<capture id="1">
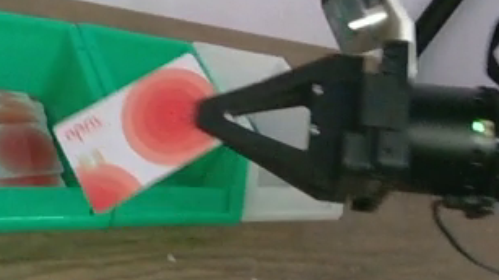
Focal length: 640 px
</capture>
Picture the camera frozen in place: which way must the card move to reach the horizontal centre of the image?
right

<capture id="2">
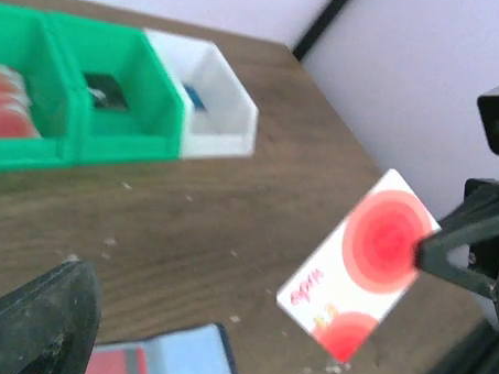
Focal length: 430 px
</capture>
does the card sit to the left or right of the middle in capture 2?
right

